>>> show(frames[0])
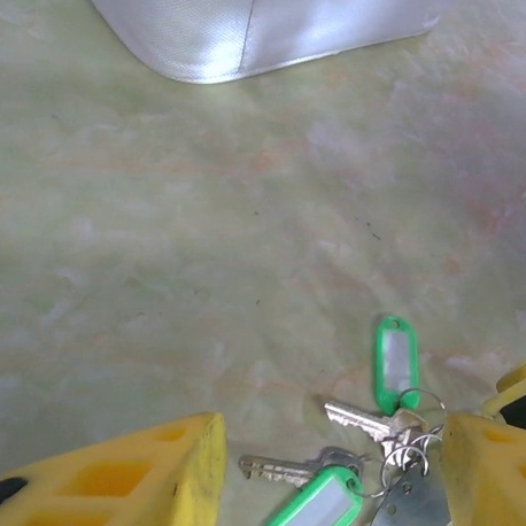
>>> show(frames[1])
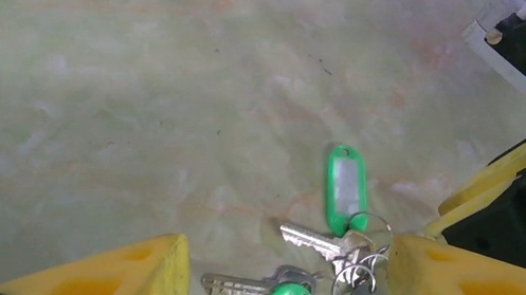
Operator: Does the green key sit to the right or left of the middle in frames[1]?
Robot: right
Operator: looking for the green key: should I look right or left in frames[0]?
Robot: right
